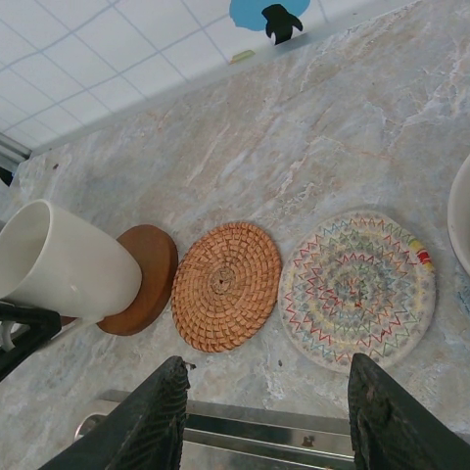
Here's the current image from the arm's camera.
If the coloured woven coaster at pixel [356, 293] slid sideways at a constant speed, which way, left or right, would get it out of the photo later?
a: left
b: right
a
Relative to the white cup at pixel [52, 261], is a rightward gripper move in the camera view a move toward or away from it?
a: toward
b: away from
b
